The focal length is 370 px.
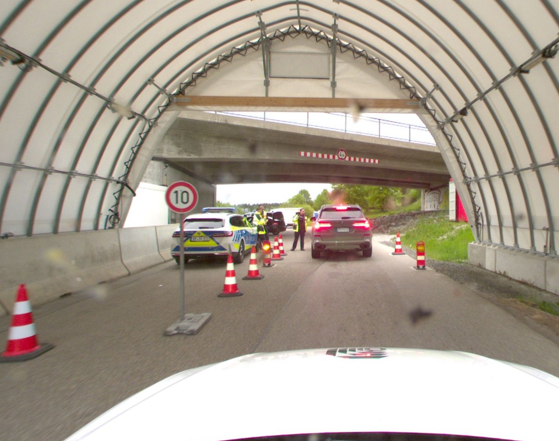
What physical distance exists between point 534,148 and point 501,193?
80.7 inches

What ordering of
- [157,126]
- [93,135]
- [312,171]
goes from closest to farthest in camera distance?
[93,135]
[157,126]
[312,171]

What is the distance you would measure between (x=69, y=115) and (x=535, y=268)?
32.5 feet

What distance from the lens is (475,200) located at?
9.87 meters

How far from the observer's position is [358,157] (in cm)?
2403

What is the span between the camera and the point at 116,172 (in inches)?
422

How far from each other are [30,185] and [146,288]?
2.90m

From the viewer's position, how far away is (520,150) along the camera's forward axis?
22.5ft

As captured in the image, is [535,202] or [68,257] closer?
[535,202]

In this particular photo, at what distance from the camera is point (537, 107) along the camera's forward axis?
5.73m

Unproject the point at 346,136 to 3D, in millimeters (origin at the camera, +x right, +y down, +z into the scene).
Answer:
(4150, -4942, 21460)

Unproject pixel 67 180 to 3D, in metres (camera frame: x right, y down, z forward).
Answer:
(-4.41, -0.86, 9.01)

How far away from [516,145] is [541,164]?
3.07ft

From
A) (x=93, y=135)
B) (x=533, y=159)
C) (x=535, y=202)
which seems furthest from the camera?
(x=93, y=135)

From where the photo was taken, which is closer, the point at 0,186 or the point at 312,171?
the point at 0,186

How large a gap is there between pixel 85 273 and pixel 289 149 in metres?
15.6

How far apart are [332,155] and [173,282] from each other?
16765 millimetres

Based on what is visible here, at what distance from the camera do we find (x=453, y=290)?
635 cm

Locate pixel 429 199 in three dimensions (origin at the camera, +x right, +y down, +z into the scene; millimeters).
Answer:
(17105, -2274, 38860)

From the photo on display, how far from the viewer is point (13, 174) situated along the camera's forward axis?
300 inches

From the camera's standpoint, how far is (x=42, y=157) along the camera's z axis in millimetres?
8165

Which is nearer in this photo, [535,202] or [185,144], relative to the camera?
[535,202]

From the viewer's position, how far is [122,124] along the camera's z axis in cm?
996
